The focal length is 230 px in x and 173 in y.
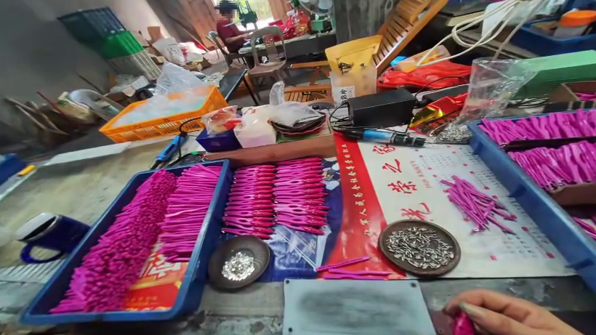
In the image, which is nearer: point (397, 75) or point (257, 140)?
point (257, 140)

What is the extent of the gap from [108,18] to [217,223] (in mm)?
4510

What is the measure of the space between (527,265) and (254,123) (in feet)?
1.872

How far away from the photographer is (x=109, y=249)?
414 millimetres

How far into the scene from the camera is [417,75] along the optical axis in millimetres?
783

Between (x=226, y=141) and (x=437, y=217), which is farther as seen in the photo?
(x=226, y=141)

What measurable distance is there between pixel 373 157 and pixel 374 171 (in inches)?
2.43

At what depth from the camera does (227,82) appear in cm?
182.8

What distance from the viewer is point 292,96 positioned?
1.641m

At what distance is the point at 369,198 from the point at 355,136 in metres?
0.274

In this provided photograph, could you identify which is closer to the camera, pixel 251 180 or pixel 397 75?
pixel 251 180

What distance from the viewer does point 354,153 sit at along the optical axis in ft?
2.017

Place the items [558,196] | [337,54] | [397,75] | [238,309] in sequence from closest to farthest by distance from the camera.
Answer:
[238,309] → [558,196] → [337,54] → [397,75]

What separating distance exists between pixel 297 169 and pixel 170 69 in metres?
0.975

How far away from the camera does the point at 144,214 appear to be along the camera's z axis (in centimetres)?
51.1

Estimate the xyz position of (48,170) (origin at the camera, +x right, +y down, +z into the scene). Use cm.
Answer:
(-114.2, 1.8, 100.5)

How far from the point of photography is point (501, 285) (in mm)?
330

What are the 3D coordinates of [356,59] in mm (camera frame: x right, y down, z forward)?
(196, -480, 787)

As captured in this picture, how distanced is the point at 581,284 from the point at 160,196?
778 millimetres

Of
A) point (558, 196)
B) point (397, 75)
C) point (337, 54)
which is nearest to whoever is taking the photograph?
point (558, 196)

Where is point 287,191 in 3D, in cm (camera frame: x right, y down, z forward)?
(-2.4, 7.2, 52.5)

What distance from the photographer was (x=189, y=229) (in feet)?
1.519

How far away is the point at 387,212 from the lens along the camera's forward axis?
0.453m
